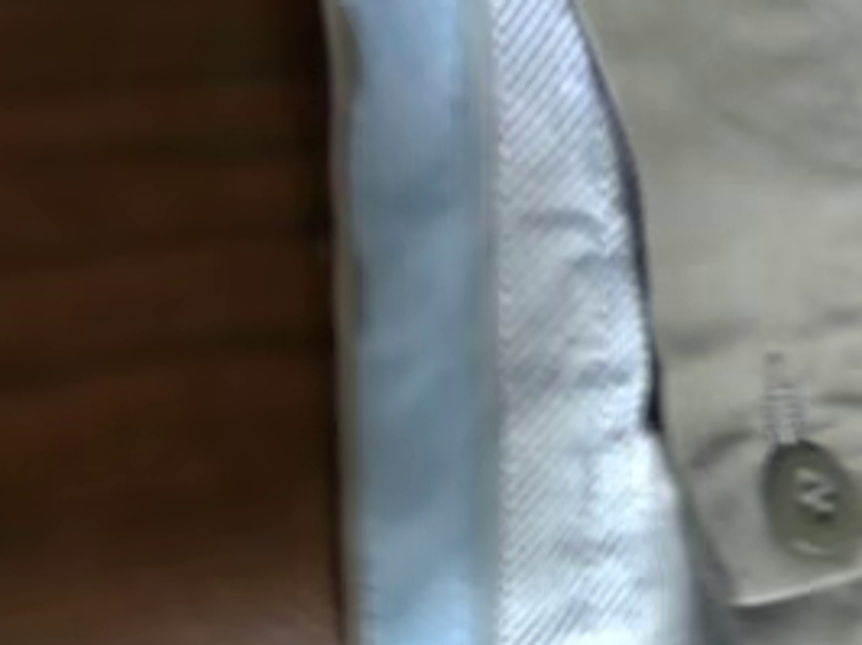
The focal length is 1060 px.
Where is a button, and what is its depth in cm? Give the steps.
Position in the image: (811, 497)
Opposite edges: (813, 445), (813, 555)
Apparent size = 555 - 445 = 110 px
Real size ~ 1.6 cm
Distance from the camera = focal length * real size / apparent size = 1060 * 1.6 / 110 = 15.4 cm
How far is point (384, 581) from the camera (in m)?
0.14
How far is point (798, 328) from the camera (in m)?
0.15
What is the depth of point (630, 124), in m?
0.14
